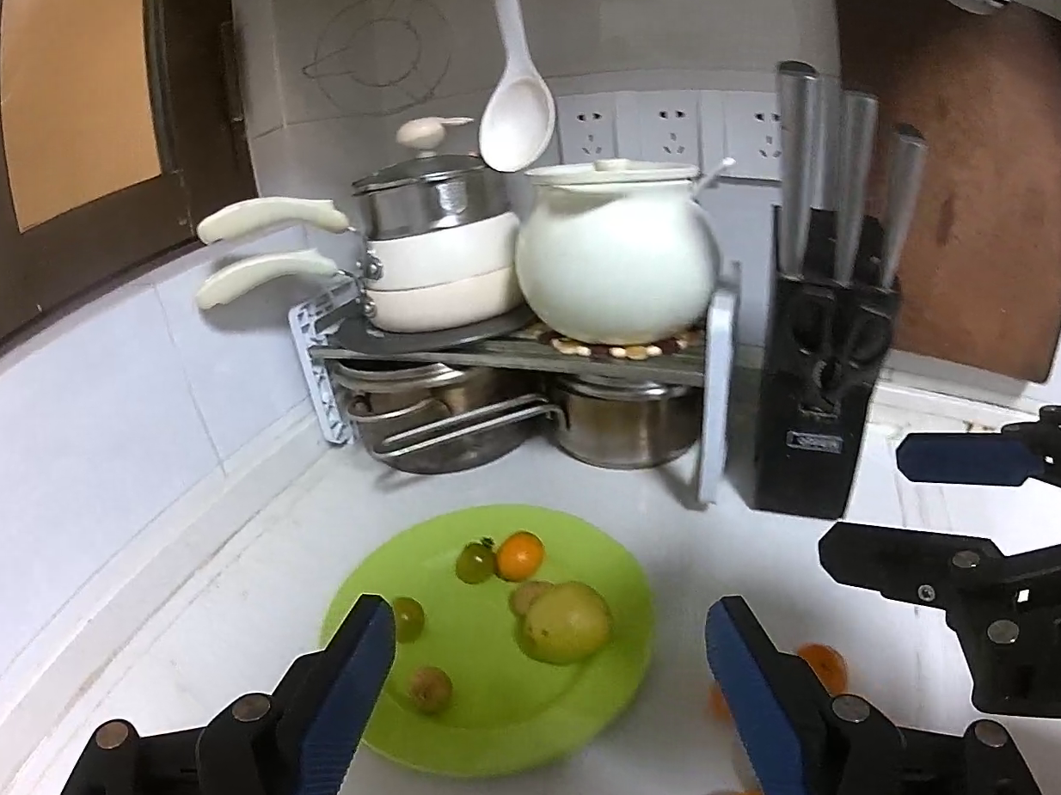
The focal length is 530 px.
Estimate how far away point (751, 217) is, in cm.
45.1
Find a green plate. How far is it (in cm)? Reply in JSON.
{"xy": [515, 714], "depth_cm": 27.9}
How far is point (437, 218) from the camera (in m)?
0.399
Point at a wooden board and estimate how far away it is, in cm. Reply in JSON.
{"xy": [965, 302], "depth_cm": 37.2}
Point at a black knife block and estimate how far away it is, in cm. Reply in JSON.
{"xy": [825, 330], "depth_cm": 29.4}
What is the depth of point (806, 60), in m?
0.332
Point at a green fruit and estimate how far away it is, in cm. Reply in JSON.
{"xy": [567, 625], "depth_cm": 28.6}
